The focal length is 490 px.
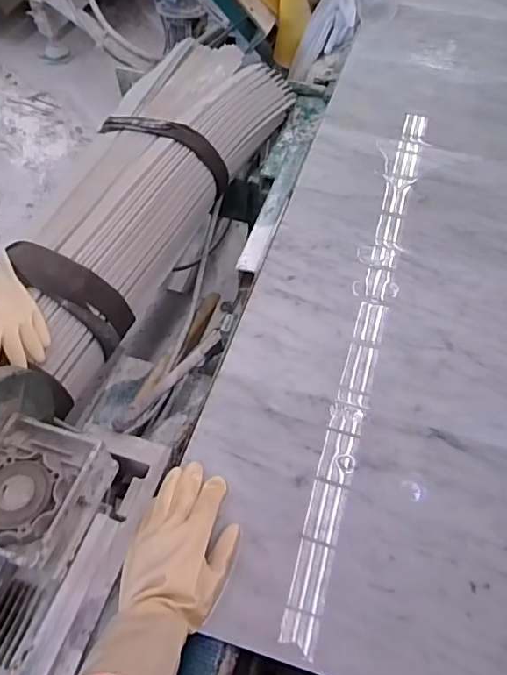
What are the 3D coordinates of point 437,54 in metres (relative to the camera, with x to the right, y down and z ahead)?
(0.460, -0.708, 1.191)

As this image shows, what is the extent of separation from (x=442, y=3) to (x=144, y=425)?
4.492 feet

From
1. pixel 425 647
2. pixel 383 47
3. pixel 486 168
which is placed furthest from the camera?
pixel 383 47

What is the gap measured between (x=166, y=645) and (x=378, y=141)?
0.937 meters

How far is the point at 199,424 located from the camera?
655mm

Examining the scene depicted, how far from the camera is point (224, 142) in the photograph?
1.033 m

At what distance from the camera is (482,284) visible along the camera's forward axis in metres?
0.773

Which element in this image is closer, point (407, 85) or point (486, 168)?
point (486, 168)

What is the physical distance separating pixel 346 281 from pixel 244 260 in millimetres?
174

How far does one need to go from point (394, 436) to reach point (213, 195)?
67.6 centimetres

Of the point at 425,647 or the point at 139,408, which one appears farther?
the point at 139,408

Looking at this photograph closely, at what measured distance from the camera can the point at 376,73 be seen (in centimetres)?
112.0

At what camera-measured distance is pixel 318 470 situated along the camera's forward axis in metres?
0.621

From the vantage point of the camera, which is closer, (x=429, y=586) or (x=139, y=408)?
(x=429, y=586)

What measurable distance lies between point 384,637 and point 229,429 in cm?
29.1

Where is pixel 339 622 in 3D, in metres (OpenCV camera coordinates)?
(0.095, 0.310, 0.537)

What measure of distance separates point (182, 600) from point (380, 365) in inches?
15.41

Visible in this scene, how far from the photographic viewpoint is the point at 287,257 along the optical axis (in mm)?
816

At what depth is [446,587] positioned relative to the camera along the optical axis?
54.6 centimetres

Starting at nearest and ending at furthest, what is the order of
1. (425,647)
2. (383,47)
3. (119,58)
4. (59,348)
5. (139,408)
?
(425,647) < (139,408) < (59,348) < (383,47) < (119,58)

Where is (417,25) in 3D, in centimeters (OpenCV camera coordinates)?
(43.2, -82.4, 125.9)

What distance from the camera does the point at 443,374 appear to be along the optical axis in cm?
69.4

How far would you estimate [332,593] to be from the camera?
1.809 feet
